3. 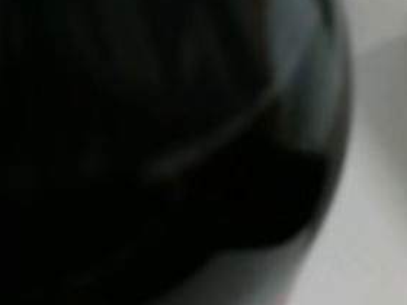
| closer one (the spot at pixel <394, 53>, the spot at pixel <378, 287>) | the spot at pixel <378, 287> |
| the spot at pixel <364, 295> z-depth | 24.2 centimetres |
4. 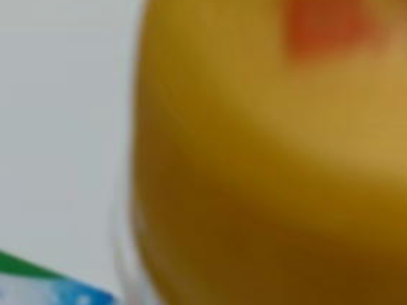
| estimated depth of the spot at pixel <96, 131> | 37.0 centimetres |
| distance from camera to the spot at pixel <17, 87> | 38.3 centimetres |
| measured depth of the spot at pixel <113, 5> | 43.3 centimetres |
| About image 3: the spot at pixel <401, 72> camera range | 28.3 centimetres |
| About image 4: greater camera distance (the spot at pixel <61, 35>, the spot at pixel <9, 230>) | the spot at pixel <61, 35> |
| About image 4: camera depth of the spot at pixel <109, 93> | 38.8 centimetres |
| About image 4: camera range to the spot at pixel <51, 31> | 41.3 centimetres |
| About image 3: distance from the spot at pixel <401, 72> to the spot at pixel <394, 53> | 0.8 centimetres |
